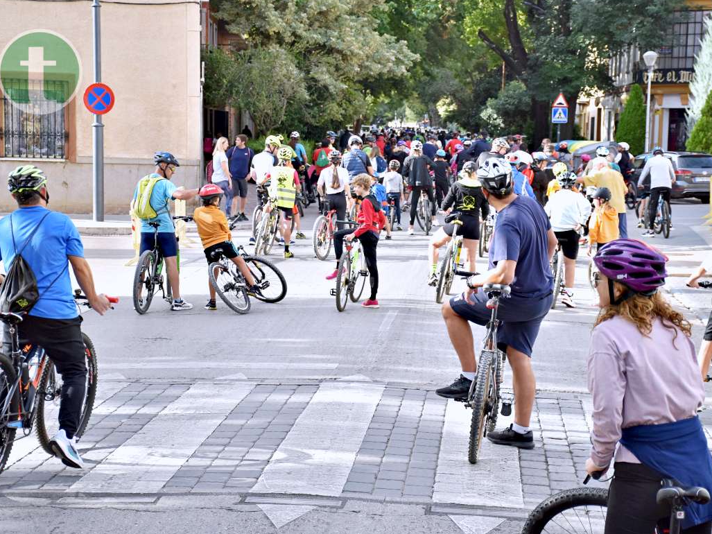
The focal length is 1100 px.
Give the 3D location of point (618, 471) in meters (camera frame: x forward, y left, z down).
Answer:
(3.81, -0.91, 0.71)

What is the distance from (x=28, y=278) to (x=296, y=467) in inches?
72.9

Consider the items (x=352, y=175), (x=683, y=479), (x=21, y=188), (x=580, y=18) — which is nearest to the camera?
(x=683, y=479)

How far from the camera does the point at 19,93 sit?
78.8 ft

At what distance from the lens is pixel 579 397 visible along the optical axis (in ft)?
28.1

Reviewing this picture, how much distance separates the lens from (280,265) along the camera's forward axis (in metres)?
16.7

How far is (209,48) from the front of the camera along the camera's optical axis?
33.2 metres

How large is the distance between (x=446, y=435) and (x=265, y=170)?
1279 cm

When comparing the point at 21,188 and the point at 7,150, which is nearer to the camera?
the point at 21,188

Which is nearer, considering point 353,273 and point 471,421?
point 471,421

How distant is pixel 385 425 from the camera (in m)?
7.50

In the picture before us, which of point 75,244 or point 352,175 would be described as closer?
point 75,244

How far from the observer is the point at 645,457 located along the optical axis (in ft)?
12.3

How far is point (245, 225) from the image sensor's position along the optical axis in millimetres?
23054

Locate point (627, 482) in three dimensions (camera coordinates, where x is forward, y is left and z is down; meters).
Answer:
(3.76, -0.93, 0.74)

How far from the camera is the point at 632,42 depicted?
157 feet

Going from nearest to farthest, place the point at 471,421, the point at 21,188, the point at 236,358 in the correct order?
the point at 21,188 → the point at 471,421 → the point at 236,358

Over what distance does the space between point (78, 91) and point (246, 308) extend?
13.3 meters

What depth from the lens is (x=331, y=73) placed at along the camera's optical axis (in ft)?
111

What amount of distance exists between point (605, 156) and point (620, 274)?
13160 millimetres

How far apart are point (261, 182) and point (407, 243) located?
299 centimetres

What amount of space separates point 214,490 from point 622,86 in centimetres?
6134

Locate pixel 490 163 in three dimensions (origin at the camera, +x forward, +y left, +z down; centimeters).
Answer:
(685, -84, -65)
